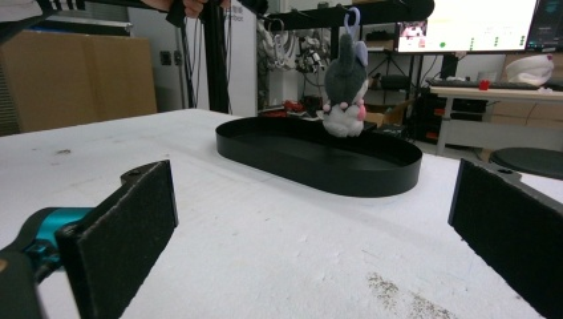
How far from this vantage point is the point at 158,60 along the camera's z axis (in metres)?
2.20

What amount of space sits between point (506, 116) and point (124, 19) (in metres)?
2.82

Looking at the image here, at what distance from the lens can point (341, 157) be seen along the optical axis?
1.318 feet

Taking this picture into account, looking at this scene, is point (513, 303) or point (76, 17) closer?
point (513, 303)

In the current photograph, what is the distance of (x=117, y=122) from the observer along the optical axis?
59.8cm

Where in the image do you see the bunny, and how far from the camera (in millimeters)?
[345, 85], 357 millimeters

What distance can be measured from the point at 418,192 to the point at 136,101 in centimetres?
198.9

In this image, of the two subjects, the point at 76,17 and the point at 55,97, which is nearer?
the point at 55,97

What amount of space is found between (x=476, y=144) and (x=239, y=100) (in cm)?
173.3

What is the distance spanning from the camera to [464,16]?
1.41 m

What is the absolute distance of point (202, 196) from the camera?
29.1cm

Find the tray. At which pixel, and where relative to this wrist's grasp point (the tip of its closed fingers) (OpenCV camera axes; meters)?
[371, 176], offset (0.078, 0.010, 0.167)

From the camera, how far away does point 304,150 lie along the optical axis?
1.413 ft

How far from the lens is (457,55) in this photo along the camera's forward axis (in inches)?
58.23

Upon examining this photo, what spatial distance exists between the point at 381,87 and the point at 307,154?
2693 mm

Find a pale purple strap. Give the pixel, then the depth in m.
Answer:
[351, 16], 0.357 m

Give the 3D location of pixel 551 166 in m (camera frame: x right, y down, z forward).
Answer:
(0.826, 0.024, 0.876)

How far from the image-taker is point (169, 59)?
2138 mm

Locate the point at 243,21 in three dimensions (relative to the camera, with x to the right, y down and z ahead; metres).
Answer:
(-0.302, -1.097, 2.303)

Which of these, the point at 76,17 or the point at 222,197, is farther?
the point at 76,17
